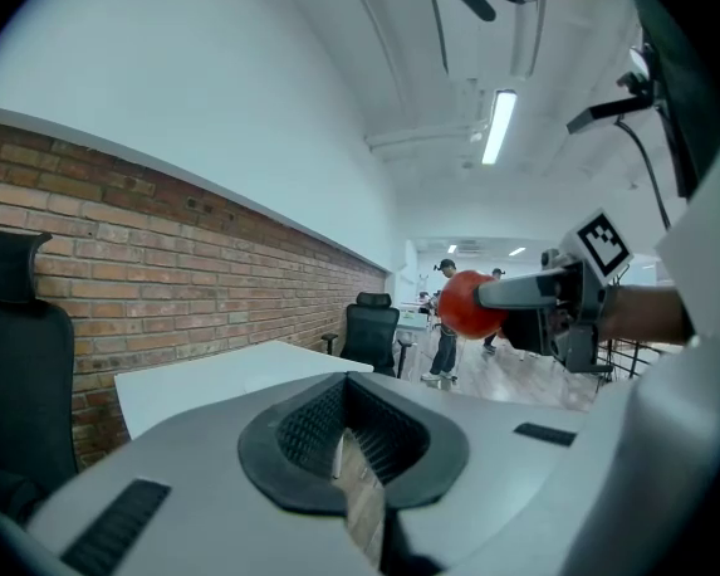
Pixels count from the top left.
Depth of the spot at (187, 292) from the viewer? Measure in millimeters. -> 522
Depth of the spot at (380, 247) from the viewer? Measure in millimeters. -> 2429
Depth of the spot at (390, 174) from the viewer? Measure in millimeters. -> 2936
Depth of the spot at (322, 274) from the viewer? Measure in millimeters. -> 1397
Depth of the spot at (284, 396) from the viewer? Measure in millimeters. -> 79
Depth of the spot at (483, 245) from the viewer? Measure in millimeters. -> 4150
